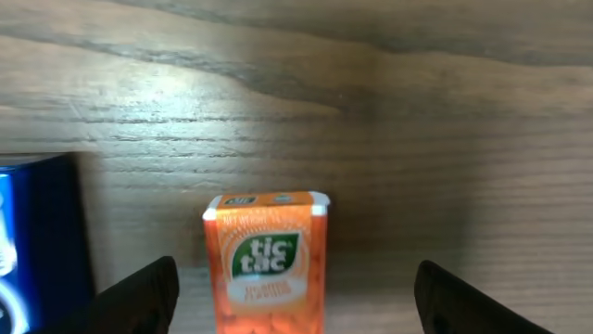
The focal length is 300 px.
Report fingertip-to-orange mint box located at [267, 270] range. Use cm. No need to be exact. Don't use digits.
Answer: one centimetre
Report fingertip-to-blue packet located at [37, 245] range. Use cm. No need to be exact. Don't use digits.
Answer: eight centimetres
